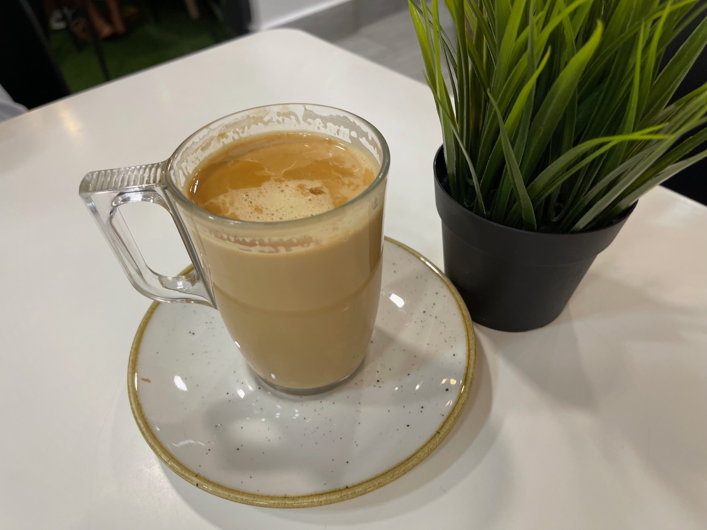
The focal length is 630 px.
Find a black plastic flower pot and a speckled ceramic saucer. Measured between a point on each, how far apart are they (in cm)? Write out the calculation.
Black plastic flower pot: at (512, 264), depth ≈ 26.4 cm
Speckled ceramic saucer: at (306, 428), depth ≈ 25.8 cm
Offset in the image plane ≈ 10.9 cm
Depth offset = 26.4 − 25.8 = 0.6 cm
Total distance = √(offset in the image plane² + depth offset²) = √(10.9² + 0.6²) = 10.9 cm
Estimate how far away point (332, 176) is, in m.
0.266
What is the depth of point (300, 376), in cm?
26.7
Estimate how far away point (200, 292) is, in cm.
27.8
